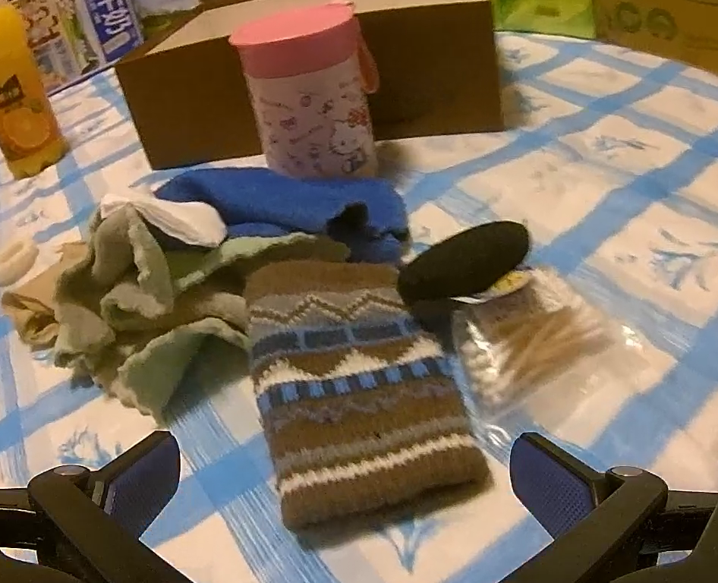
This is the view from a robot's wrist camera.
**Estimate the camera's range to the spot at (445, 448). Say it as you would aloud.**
Twenty-two centimetres.

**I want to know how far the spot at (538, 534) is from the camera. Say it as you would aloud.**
Twenty centimetres.

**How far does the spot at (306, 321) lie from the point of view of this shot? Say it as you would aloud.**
Twenty-eight centimetres.

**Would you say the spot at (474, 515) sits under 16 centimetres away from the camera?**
Nope.

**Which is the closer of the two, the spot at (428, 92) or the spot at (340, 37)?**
The spot at (340, 37).

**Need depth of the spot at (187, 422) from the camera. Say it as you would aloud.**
Twenty-eight centimetres.

